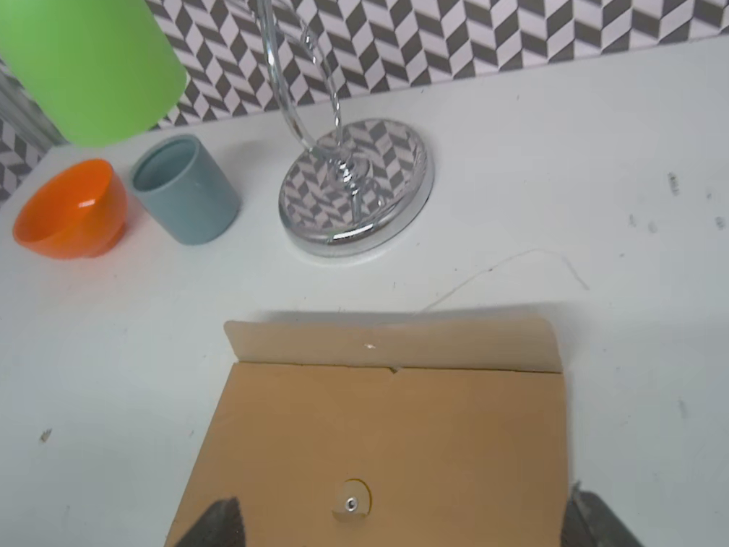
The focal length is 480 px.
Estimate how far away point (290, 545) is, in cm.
27.7
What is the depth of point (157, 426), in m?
0.35
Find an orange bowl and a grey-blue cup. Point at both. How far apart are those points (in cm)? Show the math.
Orange bowl: pixel (92, 214), depth ≈ 47.2 cm
Grey-blue cup: pixel (179, 183), depth ≈ 42.5 cm
Difference in the image plane ≈ 10.5 cm
Depth difference = 47.2 − 42.5 = 4.7 cm
Total distance = √(difference in the image plane² + depth difference²) = √(10.5² + 4.7²) = 11.5 cm
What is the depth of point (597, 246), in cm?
33.6
